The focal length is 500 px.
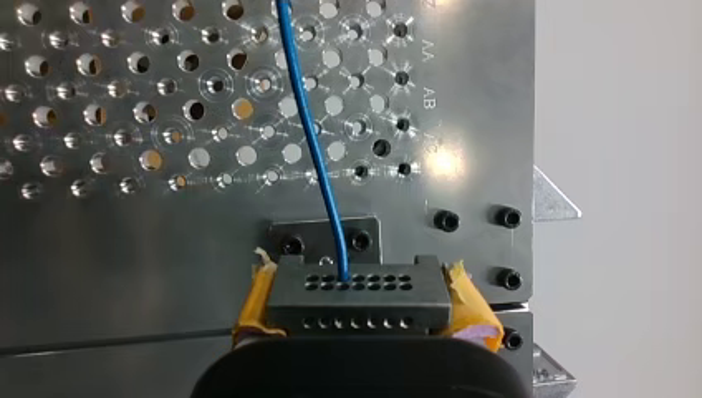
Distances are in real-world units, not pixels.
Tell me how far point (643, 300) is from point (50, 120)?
12.11 inches

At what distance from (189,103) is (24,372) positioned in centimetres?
14.0

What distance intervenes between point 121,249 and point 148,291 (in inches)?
0.85

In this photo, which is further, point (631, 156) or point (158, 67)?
point (631, 156)

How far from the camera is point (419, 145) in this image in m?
0.226

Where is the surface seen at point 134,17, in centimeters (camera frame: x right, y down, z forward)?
(-8.9, -8.0, 20.4)

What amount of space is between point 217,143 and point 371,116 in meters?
0.068

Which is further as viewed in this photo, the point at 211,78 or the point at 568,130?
the point at 568,130

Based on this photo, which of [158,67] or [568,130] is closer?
[158,67]

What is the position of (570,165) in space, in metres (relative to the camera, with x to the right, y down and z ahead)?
(0.112, -0.025, 0.258)

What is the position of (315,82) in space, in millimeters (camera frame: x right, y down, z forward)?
(-17, -57, 219)

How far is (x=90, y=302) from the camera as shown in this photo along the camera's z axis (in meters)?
0.220

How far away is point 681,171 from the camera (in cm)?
26.6

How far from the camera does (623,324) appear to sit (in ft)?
0.921

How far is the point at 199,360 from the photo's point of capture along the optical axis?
0.752 ft

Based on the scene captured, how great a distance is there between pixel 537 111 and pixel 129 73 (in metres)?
0.190

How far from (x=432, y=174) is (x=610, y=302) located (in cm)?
13.3

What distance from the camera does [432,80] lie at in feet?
0.730

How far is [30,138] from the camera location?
207 millimetres

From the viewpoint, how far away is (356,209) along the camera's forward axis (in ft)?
0.746

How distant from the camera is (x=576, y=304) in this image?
27.5cm
